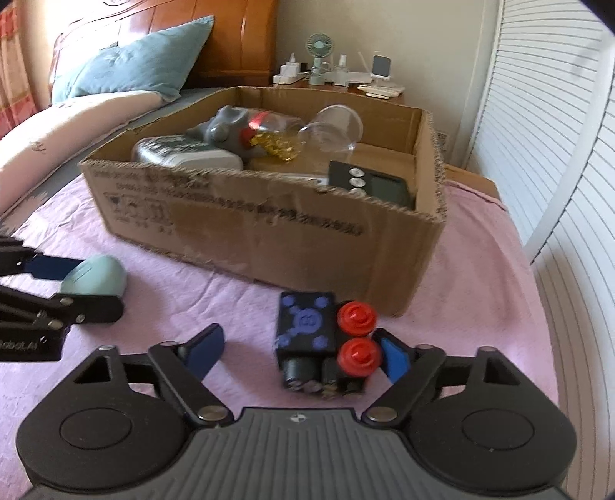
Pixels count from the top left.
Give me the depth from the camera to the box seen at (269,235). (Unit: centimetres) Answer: 14.9
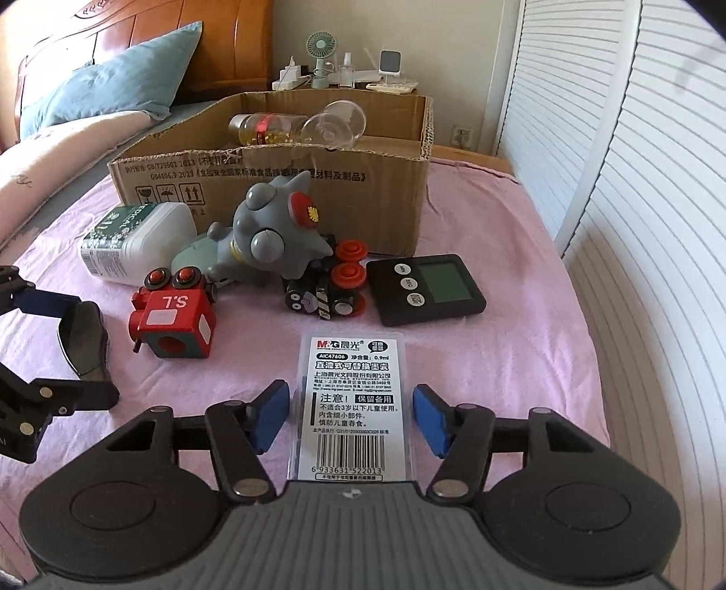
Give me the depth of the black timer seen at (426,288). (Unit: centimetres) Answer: 20.8
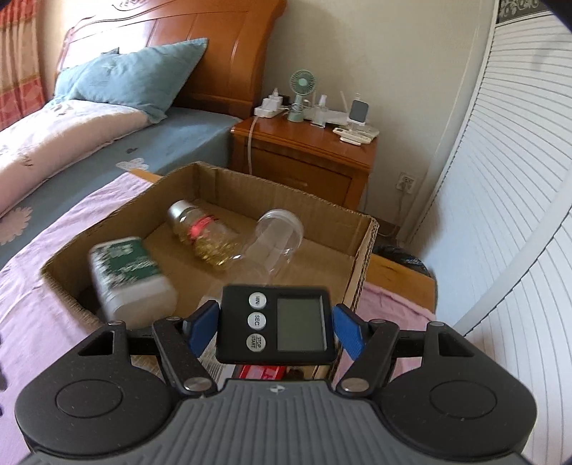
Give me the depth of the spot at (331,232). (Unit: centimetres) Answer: 32.0
